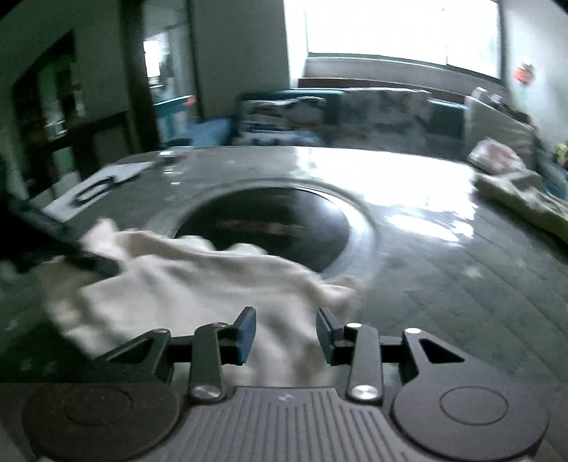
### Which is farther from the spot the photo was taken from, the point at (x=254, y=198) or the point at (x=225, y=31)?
That would be the point at (x=225, y=31).

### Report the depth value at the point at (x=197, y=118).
Somewhere near 2134 mm.

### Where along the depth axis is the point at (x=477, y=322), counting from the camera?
That's 175 mm.

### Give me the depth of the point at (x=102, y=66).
Looks like 1973 mm.

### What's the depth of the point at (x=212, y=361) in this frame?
Roughly 67 mm.

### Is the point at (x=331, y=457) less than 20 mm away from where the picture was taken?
No.

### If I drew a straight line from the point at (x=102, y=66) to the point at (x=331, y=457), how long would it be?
Around 3282 mm.

